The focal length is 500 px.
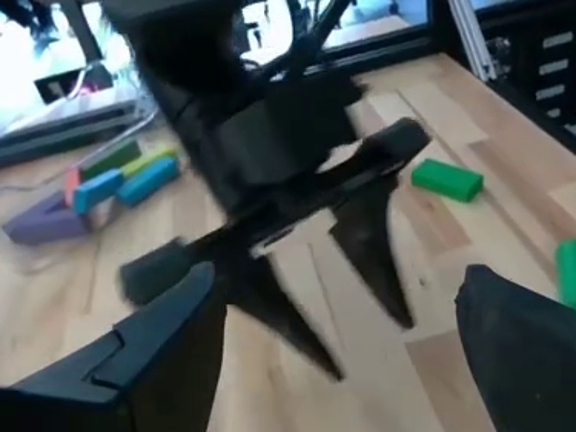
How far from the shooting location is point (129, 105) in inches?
28.20

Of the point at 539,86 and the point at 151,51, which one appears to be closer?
the point at 151,51

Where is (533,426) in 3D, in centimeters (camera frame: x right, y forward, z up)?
(3.9, 7.8, -3.3)

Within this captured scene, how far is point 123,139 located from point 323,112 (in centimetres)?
48.1

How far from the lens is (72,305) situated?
1.474 ft

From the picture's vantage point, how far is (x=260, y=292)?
0.24 metres

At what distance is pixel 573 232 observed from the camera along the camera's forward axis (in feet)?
1.31

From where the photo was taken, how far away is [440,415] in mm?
309

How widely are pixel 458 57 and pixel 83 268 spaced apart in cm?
54.7

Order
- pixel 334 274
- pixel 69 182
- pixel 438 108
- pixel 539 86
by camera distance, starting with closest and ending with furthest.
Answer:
1. pixel 334 274
2. pixel 69 182
3. pixel 438 108
4. pixel 539 86

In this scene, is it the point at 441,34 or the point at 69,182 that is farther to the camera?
the point at 441,34

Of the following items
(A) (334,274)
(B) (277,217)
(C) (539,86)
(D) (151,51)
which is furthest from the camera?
(C) (539,86)

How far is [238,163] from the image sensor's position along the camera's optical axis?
0.21 meters

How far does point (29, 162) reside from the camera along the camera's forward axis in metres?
0.68

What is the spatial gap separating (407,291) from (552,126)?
0.886 feet

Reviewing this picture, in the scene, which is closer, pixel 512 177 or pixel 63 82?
pixel 512 177

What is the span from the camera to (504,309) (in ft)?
0.28

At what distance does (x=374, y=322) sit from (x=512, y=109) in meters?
0.33

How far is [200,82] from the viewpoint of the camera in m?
0.23

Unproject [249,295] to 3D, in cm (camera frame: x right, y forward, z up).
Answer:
(-1.8, 23.5, -3.7)

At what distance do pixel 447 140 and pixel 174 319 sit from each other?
0.50m

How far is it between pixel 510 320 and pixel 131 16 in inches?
6.56

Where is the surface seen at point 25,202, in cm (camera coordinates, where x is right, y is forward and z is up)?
(-31.8, 60.3, 1.7)
